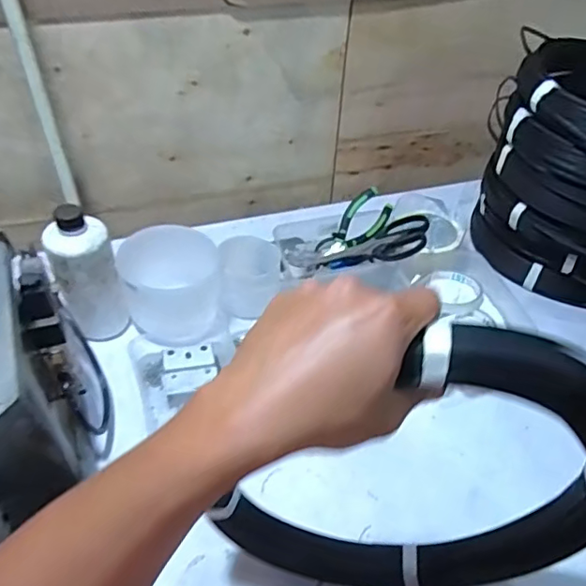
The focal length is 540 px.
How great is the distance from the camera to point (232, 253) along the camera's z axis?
74.0cm

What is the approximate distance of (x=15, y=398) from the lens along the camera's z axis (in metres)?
0.354

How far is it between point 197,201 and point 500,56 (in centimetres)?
56.6

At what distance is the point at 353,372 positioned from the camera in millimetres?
261

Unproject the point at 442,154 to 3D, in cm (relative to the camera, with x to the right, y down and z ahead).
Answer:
(28.5, -24.4, 112.3)

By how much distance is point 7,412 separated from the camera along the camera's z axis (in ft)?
1.142

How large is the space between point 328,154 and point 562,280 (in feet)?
1.562

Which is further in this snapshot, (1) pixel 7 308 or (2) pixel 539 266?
(2) pixel 539 266

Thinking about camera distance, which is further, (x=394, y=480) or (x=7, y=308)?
(x=394, y=480)

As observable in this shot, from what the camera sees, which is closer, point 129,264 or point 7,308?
point 7,308

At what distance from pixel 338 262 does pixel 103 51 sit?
0.423 metres

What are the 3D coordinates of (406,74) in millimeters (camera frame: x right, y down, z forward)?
(190, -343, 1016)

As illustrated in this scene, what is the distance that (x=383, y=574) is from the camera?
18.06 inches

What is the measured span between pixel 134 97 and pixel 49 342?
0.480 m

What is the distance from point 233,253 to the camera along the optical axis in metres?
0.742

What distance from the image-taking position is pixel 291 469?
564 mm

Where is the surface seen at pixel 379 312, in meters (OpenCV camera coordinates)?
(0.043, 0.013, 0.271)

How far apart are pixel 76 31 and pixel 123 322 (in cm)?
37.4

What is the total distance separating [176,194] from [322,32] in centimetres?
33.0

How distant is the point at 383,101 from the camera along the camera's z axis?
3.383 feet

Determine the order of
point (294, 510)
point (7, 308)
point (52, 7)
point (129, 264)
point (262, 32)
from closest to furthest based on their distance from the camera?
point (7, 308) < point (294, 510) < point (129, 264) < point (52, 7) < point (262, 32)

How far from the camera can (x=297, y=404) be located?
0.837 ft

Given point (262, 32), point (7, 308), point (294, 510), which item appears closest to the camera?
point (7, 308)
